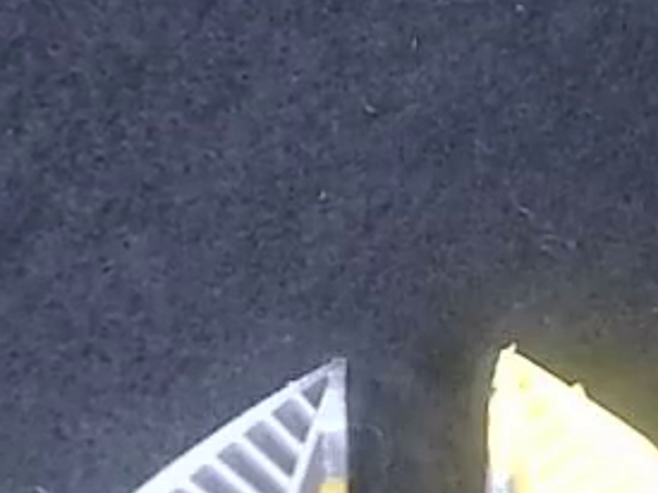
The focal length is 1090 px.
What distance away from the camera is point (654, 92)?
0.149 m

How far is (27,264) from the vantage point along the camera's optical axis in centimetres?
14.5

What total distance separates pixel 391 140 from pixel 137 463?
0.053m

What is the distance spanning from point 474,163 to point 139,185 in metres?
0.044

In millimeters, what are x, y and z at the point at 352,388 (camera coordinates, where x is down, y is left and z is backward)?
(19, -3, -145)

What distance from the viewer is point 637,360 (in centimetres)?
14.7

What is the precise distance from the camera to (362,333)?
0.146 meters

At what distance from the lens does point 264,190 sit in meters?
0.146

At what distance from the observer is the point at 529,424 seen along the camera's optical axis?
11.8 cm

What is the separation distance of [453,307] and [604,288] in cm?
2.1

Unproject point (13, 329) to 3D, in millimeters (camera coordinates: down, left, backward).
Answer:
(10, 39, -145)

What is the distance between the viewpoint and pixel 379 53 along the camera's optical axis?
0.147 m

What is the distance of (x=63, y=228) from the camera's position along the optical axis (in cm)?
14.5

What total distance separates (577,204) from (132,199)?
0.059 meters

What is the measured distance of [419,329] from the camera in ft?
0.479

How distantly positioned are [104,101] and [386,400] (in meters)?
0.054

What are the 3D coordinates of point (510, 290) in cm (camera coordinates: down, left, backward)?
(0.6, -2.5, -14.7)

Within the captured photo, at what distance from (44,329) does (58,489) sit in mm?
20
